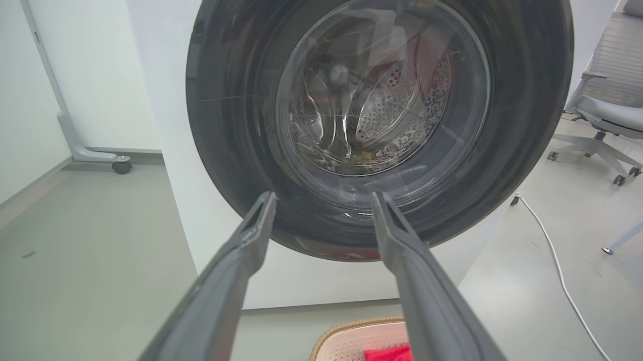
- Please report the distance between the lens and the surface at (369, 97).
Options: 68.4cm | 129.7cm | 36.0cm
- 36.0cm
- Any idea how far the surface at (347, 125) is from the surface at (369, 97)?
Options: 2.5cm | 11.0cm | 1.2cm | 5.2cm
- 5.2cm
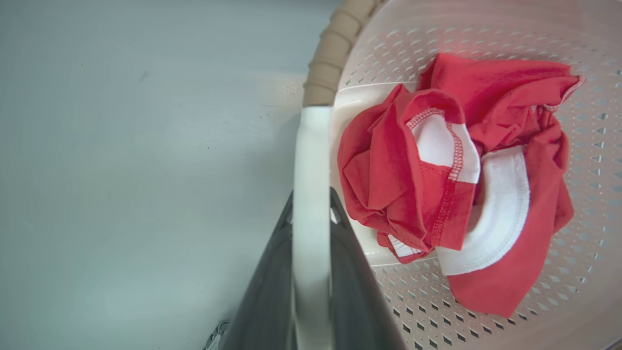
- Please report the distance between the lens and the surface at (104, 39).
Options: 12.3cm | 25.7cm
- 25.7cm
- Any idea how far the surface at (228, 63) is from the surface at (104, 39)?
Options: 14.2cm | 30.7cm
- 14.2cm
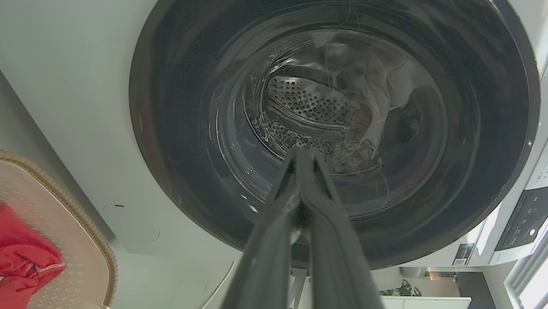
- Please report the distance between the lens and the surface at (359, 100).
Options: 21.1cm | 37.5cm
- 37.5cm
- Any idea how far the surface at (359, 100) is from the surface at (342, 131)?
Options: 1.9cm | 3.3cm | 5.6cm | 1.1cm
- 5.6cm
